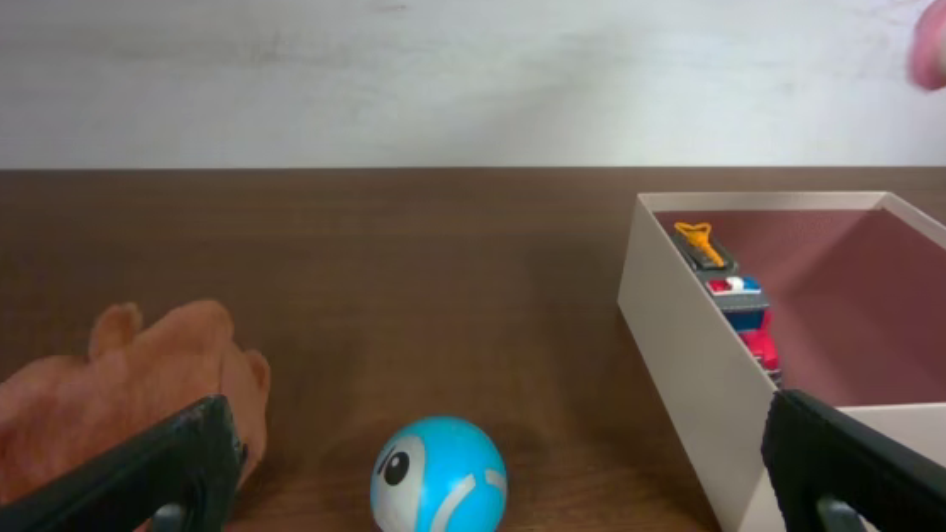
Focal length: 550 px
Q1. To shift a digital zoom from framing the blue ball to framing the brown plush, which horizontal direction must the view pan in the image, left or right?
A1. left

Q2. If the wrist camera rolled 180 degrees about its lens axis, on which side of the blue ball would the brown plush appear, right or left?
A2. right

